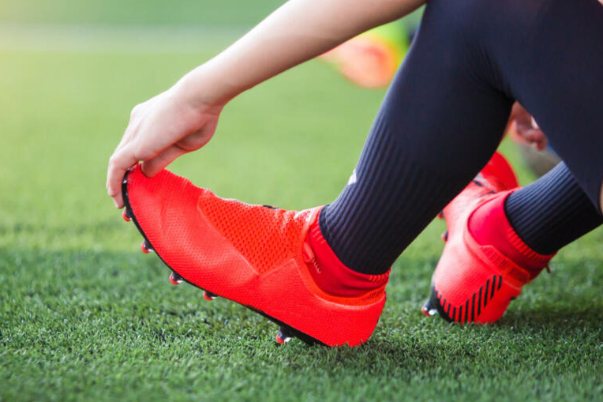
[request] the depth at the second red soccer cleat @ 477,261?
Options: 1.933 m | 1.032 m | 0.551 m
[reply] 1.032 m
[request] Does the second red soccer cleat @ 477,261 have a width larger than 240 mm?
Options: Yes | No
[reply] No
